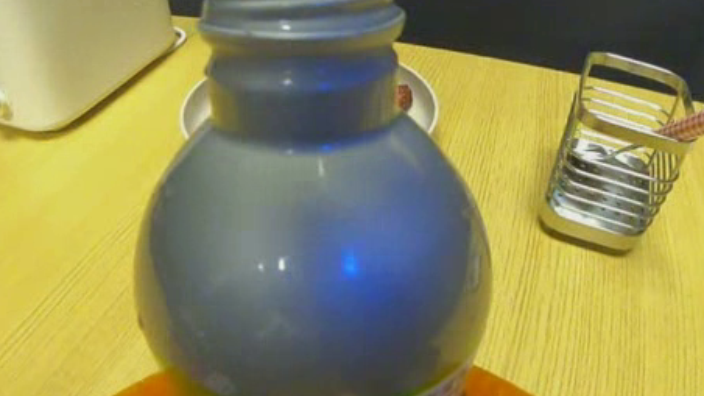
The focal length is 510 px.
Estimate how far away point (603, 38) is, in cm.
55.1
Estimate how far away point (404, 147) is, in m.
0.081
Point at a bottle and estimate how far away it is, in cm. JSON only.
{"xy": [313, 253], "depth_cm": 7.0}
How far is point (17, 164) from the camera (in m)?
0.396
